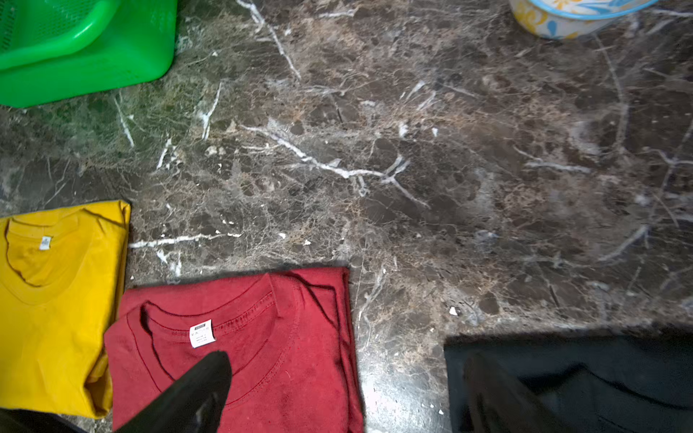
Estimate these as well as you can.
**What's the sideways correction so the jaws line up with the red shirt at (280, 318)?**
Best guess: 61 mm to the left.

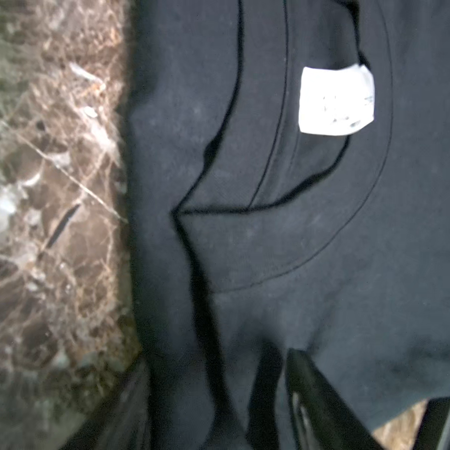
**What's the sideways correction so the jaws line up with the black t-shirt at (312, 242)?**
Best guess: 37 mm to the right.

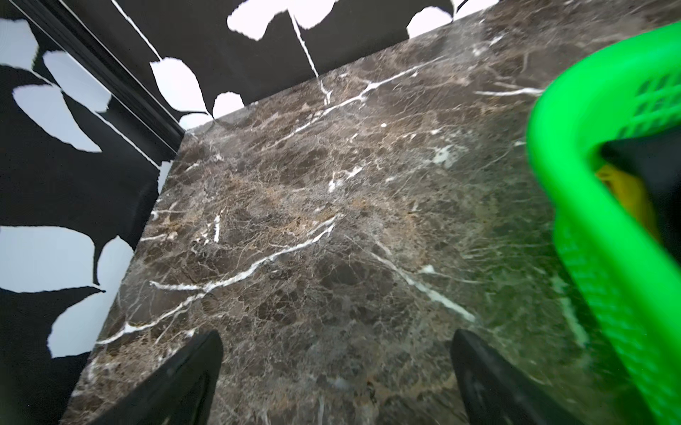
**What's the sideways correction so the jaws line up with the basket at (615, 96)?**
Best guess: 145 mm to the right.

